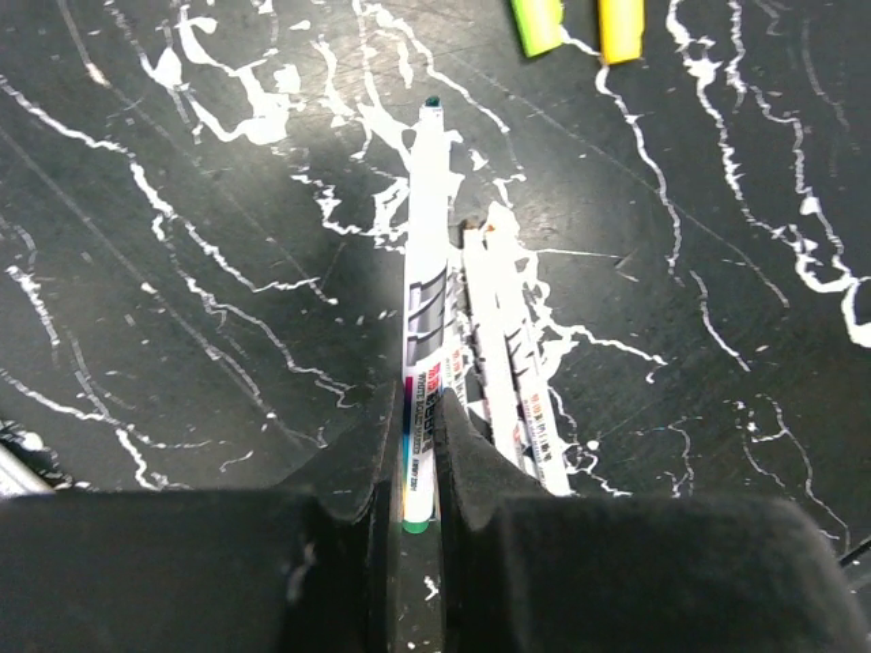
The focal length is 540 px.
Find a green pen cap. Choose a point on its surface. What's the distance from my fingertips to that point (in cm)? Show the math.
Where the fingertips would meet: at (419, 398), depth: about 14.9 cm
Green pen cap: at (546, 33), depth: about 15.9 cm
Ahead = object depth - fingertip depth = 15.9 - 14.9 = 1.0 cm
Right of the fingertips: about 3.8 cm
Down from the fingertips: about -10.8 cm
Distance = sqrt(ahead^2 + right^2 + down^2) = sqrt(1.0^2 + 3.8^2 + (-10.8)^2) = 11.5 cm
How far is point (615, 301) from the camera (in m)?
0.199
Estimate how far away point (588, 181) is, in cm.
18.3
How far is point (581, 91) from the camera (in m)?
0.174
